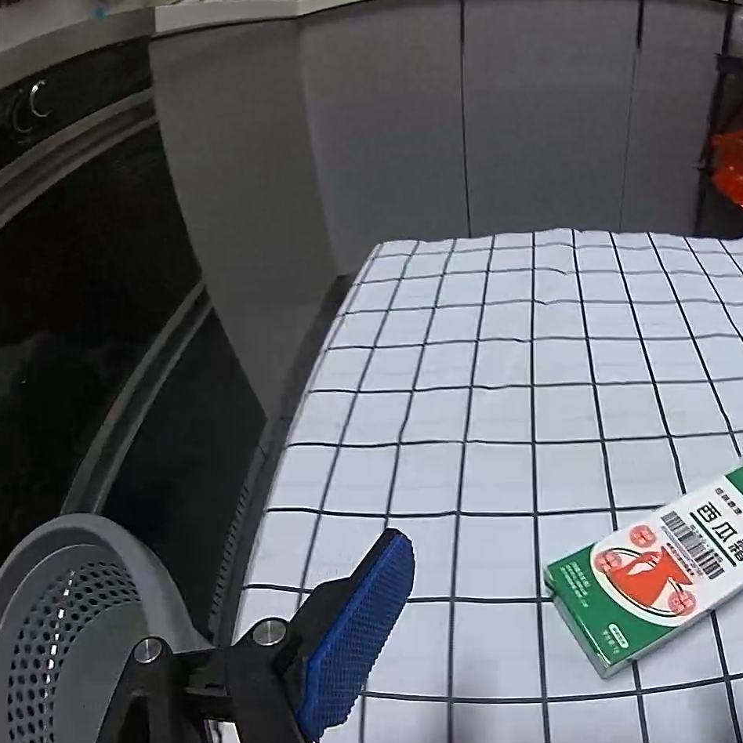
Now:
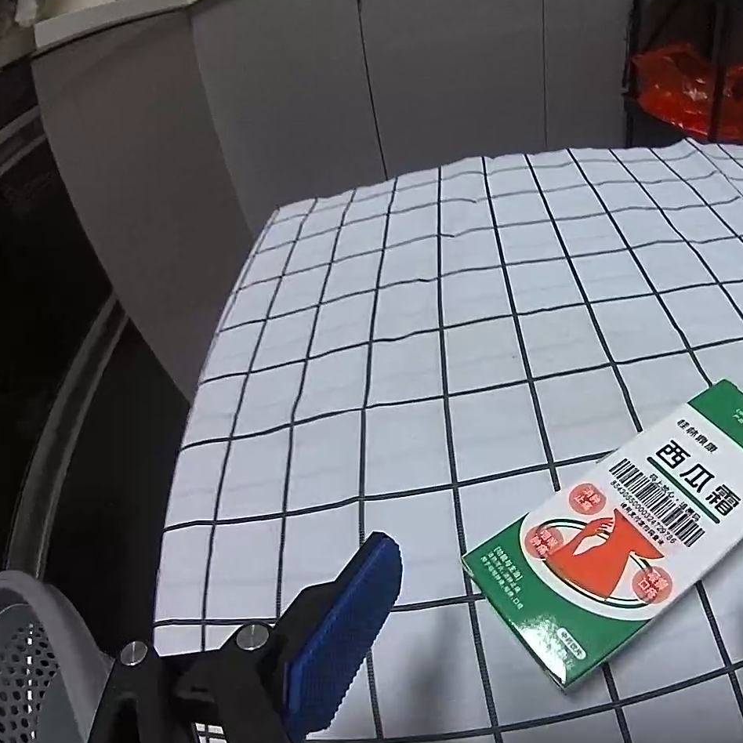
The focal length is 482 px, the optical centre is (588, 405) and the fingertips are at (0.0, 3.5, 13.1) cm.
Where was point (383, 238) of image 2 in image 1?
[483, 294]
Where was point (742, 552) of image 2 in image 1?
out of view
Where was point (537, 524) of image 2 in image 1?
[604, 550]
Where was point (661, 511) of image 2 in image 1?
[695, 552]
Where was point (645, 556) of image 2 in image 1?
[679, 582]
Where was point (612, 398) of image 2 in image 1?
[666, 464]
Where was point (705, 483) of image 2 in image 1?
[730, 536]
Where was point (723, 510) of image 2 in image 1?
[740, 557]
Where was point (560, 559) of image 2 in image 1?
[619, 576]
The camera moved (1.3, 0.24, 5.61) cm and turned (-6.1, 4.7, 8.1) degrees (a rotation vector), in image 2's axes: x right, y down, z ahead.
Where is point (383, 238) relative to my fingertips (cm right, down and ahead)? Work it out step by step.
In image 1: (483, 294)
Lens distortion: too large to triangulate
Depth by eye ≈ 29.7 cm
Right of the camera ≈ -14.1 cm
Down from the camera ≈ -11.6 cm
Offset = (right, down, depth) - fingertips = (-14.1, -11.6, 29.7) - (0.0, 3.5, 13.1) = (-14.1, -15.1, 16.6) cm
Between the fingers? no
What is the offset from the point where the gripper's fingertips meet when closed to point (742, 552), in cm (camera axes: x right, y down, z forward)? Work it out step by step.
In image 1: out of view, so can't triangulate
Depth by eye ≈ 16.4 cm
Right of the camera ≈ 5.6 cm
Down from the camera ≈ 5.4 cm
Offset = (right, down, depth) - fingertips = (5.6, 5.4, 16.4) - (0.0, 3.5, 13.1) = (5.6, 1.9, 3.3) cm
Between the fingers? no
